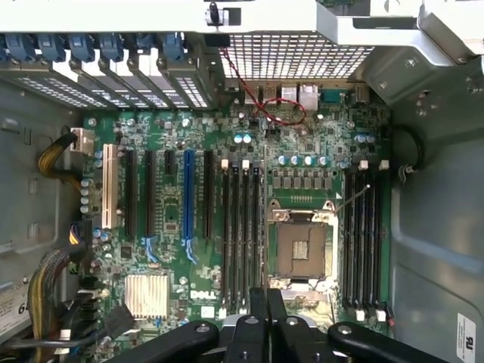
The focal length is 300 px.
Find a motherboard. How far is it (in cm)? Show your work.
Position in the image: (209, 206)
Opposite edges: (93, 234), (389, 205)
Size in pixels = sqrt((389 - 93)^2 + (234 - 205)^2) = 297 px
Actual size ≈ 30.6 cm
Distance = focal length * actual size / size in pixels = 300 * 30.6 / 297 = 30.9 cm
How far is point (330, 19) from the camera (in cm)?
16.6
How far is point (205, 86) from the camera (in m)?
0.239
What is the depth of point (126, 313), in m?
0.272
